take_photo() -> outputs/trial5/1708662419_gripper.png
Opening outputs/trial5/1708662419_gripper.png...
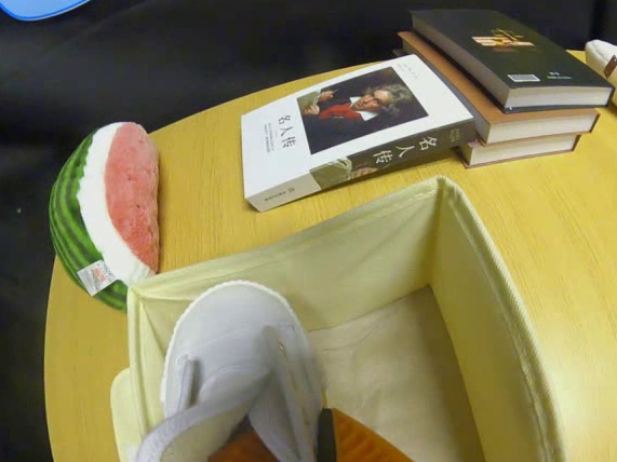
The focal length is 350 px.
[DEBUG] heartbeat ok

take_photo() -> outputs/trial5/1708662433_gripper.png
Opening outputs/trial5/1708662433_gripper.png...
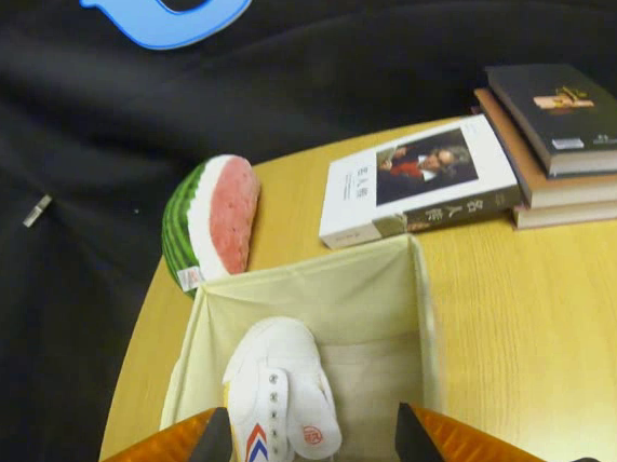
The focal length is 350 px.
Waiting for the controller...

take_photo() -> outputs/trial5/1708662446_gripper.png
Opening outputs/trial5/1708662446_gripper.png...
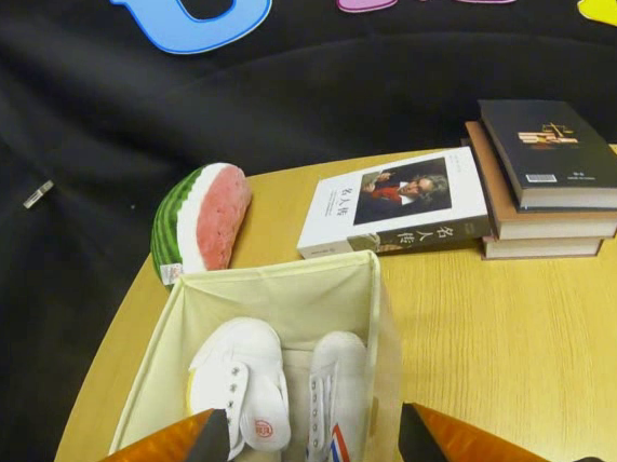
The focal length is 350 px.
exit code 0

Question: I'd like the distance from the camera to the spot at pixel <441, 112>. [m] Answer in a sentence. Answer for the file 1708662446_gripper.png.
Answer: Its depth is about 0.700 m.

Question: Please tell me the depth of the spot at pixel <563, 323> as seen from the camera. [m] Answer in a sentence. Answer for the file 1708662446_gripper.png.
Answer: The camera is 0.318 m from the spot at pixel <563, 323>.

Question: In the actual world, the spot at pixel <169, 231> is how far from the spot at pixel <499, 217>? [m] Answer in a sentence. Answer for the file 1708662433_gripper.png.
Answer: The distance is about 0.513 m.

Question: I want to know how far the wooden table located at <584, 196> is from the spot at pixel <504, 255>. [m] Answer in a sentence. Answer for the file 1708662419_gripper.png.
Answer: They're about 0.155 m apart.

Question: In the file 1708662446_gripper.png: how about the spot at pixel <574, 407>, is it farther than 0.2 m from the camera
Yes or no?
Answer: yes

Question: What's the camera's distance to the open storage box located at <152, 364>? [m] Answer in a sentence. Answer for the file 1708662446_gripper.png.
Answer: It's 0.273 m away.

